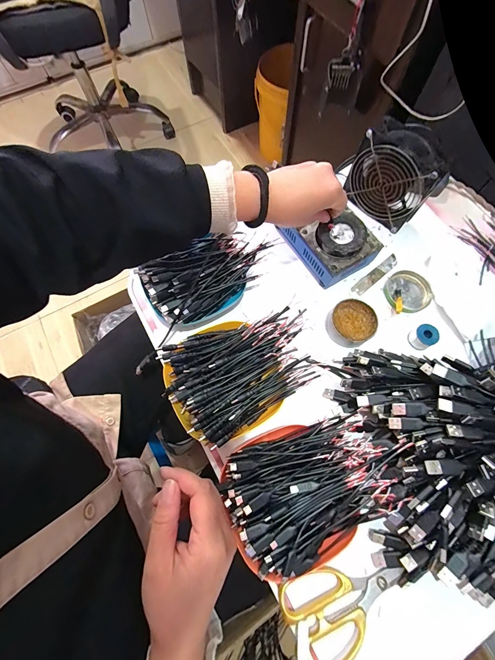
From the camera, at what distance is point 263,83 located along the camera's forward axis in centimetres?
99.1

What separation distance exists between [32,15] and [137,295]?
0.951 metres

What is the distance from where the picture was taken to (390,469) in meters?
0.310

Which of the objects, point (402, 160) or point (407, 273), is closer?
point (402, 160)

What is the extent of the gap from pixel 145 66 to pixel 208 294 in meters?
1.679

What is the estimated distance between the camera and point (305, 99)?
78.8 cm

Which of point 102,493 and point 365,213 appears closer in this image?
point 102,493

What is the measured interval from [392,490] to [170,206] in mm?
361

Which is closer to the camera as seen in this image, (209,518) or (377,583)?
(209,518)

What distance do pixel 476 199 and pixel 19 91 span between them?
6.332ft

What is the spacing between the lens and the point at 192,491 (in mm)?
239

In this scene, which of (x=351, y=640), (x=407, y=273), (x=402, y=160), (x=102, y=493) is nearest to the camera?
(x=102, y=493)

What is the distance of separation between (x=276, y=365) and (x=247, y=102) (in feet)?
4.207

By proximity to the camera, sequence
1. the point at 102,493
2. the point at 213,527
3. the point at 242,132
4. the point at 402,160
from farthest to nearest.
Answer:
the point at 242,132 → the point at 402,160 → the point at 102,493 → the point at 213,527

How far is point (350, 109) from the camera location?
0.639 metres

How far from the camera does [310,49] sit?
688 millimetres

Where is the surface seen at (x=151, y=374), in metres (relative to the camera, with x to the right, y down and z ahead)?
(-0.160, 0.074, 0.476)

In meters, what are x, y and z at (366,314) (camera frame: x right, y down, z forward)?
(0.168, -0.021, 0.407)

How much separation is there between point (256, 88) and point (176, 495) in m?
1.260

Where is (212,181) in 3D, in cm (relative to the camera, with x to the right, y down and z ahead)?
(-3.5, -14.6, 28.4)

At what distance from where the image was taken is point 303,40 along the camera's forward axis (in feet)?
2.227

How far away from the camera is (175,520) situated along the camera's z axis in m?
0.235

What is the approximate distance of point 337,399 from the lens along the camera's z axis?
37.4 centimetres
